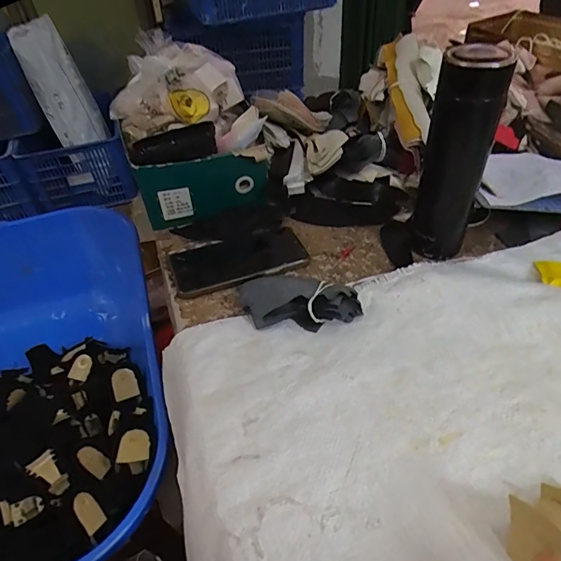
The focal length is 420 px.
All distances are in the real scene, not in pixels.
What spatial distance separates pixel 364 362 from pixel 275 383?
3.52 inches

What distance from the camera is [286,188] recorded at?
1.927ft

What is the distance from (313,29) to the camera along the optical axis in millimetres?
2496

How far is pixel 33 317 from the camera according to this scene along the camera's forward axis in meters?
0.80

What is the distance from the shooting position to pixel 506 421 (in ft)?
1.18

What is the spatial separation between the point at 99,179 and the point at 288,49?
107.5cm

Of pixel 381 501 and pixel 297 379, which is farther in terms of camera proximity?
pixel 297 379

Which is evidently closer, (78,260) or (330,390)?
(330,390)

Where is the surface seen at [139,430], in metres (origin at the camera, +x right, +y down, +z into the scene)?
(-0.156, 0.167, 0.465)

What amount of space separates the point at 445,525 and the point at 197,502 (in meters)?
0.19

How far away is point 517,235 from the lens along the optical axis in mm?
542

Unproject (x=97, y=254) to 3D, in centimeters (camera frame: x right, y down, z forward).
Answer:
(-34.5, -5.0, 78.9)

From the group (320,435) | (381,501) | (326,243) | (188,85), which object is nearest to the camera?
(381,501)

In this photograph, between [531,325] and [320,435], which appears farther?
[531,325]

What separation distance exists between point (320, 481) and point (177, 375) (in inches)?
7.05

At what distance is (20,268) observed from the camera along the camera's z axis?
0.78 metres

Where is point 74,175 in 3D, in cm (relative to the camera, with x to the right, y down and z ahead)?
(-84.6, -42.9, 171.6)

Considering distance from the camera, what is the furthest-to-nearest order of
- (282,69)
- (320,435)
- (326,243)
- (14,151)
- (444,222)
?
(282,69) > (14,151) > (326,243) > (444,222) > (320,435)

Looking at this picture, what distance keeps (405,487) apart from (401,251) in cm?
29.5

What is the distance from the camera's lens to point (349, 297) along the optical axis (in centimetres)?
44.0

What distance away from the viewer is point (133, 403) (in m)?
0.52

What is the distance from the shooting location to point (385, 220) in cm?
57.9

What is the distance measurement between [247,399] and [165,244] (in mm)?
266
